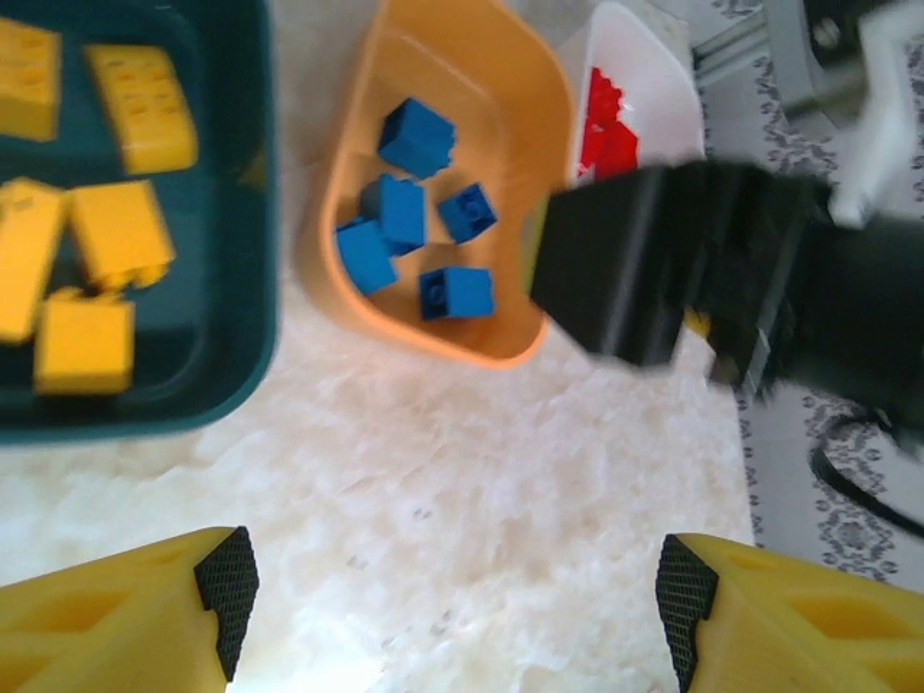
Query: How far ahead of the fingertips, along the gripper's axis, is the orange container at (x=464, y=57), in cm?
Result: About 40.3 centimetres.
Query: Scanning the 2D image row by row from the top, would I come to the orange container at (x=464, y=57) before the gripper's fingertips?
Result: Yes.
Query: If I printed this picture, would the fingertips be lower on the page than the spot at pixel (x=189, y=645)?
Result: No.
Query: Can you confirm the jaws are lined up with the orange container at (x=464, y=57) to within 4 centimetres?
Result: No.
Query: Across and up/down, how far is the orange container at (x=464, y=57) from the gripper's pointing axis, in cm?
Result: 0.5 centimetres right and 8.4 centimetres up.
